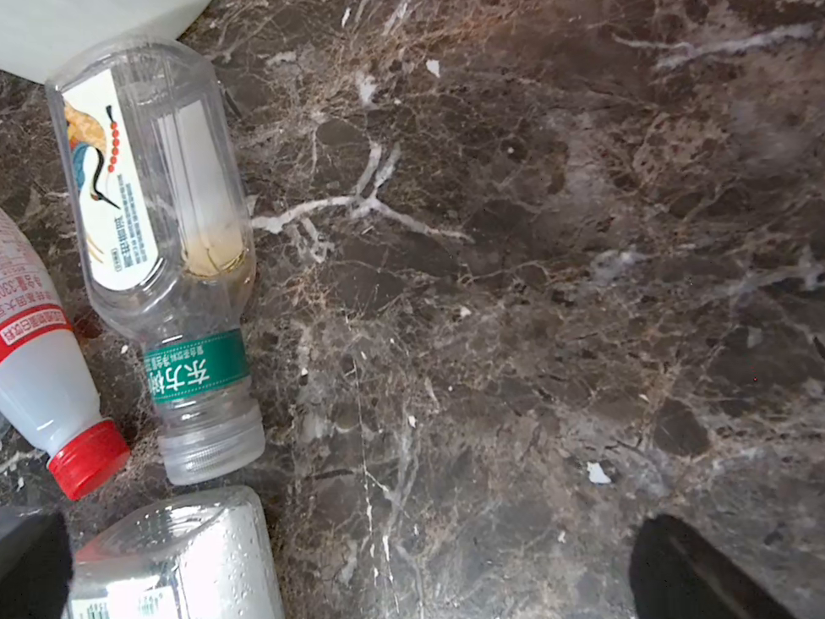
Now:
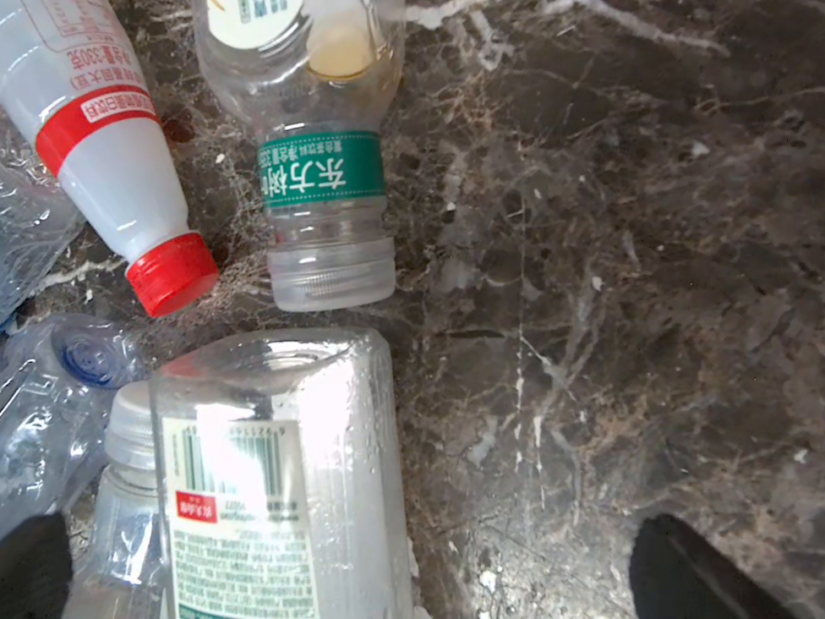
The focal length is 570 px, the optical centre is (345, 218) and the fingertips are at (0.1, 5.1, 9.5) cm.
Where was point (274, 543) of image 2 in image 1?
out of view
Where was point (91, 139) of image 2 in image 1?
[11, 357]
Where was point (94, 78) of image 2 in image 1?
[10, 306]
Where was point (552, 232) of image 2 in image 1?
[377, 384]
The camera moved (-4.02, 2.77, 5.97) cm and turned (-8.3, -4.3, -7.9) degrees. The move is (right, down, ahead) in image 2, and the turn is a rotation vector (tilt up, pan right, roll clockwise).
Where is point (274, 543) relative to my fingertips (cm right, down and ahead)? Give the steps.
Match in image 1: out of view, so can't triangulate
Estimated depth ≈ 13.2 cm
Right of the camera ≈ -1.7 cm
Down from the camera ≈ 7.0 cm
From the fingertips = (right, down, depth) - fingertips = (-1.7, 7.0, 13.2) - (0.1, 5.1, 9.5) = (-1.8, 1.9, 3.7) cm
If I closed now, would that point be between the fingertips? no
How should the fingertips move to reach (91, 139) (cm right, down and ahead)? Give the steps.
Match in image 1: (11, 357)
Lens distortion: small, but non-square pixels can throw off triangulation
Estimated depth ≈ 20.6 cm
Right of the camera ≈ -9.2 cm
Down from the camera ≈ -2.7 cm
From the fingertips = (right, down, depth) - fingertips = (-9.2, -2.7, 20.6) - (0.1, 5.1, 9.5) = (-9.3, -7.8, 11.1) cm
If I closed now, would that point be between the fingertips? no
